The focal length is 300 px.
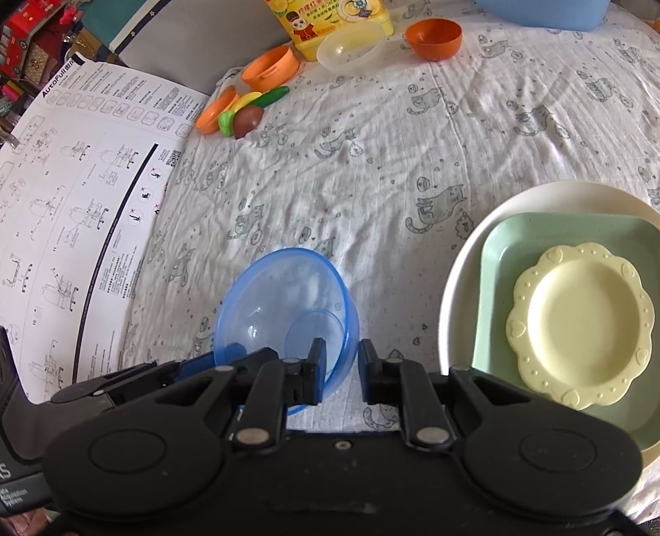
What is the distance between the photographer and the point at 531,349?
14.1 cm

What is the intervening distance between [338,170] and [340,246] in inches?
3.23

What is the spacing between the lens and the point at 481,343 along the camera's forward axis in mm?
153

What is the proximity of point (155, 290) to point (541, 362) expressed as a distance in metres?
0.418

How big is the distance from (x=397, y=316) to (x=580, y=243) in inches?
5.18

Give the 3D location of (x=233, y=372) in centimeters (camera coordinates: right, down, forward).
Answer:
(-3.3, 3.1, 8.6)

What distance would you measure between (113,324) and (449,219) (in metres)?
0.506

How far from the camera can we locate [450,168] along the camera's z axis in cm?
22.2

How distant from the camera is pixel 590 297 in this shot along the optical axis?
137 millimetres

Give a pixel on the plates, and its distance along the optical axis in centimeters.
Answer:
[578, 330], 13.5 centimeters

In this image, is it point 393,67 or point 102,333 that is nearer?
point 393,67

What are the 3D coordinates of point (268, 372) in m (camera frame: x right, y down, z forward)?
(-0.022, 0.030, 0.085)

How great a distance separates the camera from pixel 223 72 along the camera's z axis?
1.836ft

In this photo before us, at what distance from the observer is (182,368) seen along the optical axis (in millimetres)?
178

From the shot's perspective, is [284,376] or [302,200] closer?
[284,376]

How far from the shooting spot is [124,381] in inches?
5.66

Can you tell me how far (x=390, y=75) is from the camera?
0.297 m

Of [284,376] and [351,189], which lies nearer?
[284,376]
